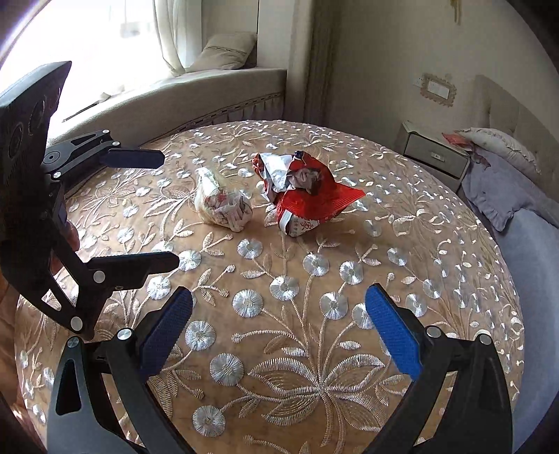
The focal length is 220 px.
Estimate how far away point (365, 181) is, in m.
0.306
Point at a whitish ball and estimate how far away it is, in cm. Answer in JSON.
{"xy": [220, 203], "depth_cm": 19.4}
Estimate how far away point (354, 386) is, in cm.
11.7
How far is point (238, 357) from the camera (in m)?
0.132
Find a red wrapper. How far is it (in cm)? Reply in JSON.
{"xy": [304, 192], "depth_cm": 18.1}
